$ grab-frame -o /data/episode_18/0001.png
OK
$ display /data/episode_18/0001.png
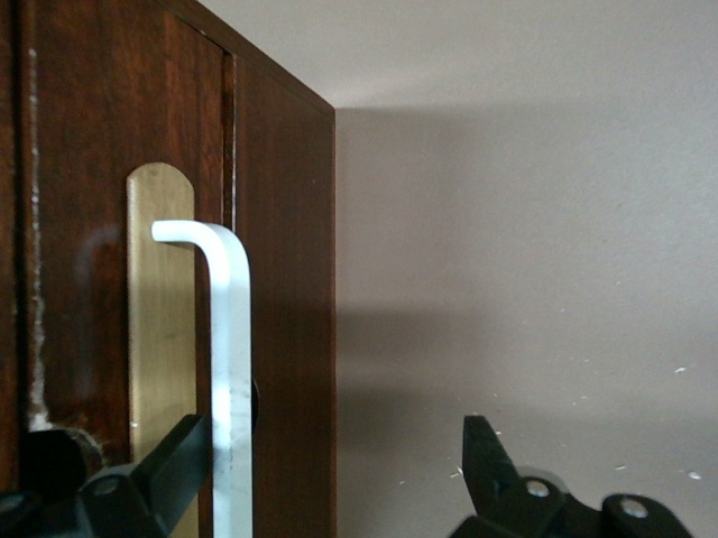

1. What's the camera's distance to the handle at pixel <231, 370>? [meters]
about 0.140 meters
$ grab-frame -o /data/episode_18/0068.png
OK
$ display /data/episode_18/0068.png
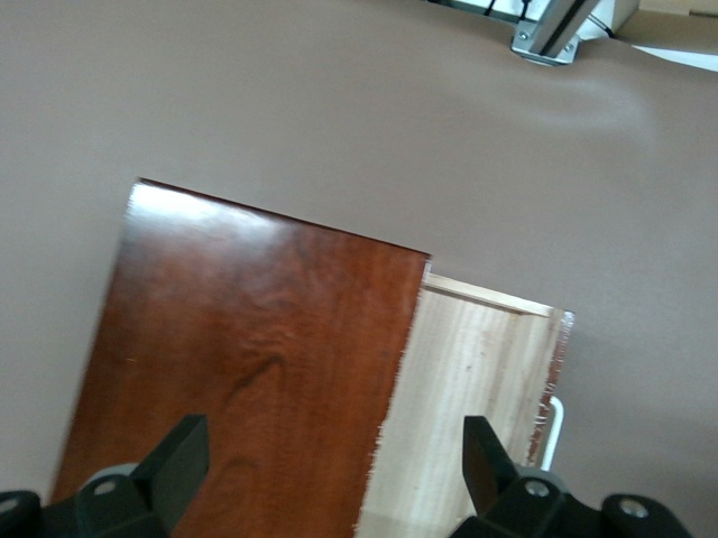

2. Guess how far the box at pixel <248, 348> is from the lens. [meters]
about 0.360 meters
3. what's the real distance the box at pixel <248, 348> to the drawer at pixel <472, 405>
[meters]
about 0.230 meters
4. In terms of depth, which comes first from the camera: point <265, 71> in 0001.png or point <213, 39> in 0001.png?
point <213, 39> in 0001.png
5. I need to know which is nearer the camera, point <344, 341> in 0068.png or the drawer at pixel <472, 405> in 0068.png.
point <344, 341> in 0068.png
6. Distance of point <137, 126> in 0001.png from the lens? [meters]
about 0.144 meters
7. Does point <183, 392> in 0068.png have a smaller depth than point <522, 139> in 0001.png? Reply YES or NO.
NO
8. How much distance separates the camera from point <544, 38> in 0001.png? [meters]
about 0.244 meters
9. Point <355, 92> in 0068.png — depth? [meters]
about 0.577 meters
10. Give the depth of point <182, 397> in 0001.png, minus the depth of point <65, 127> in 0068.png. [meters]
-0.438 meters
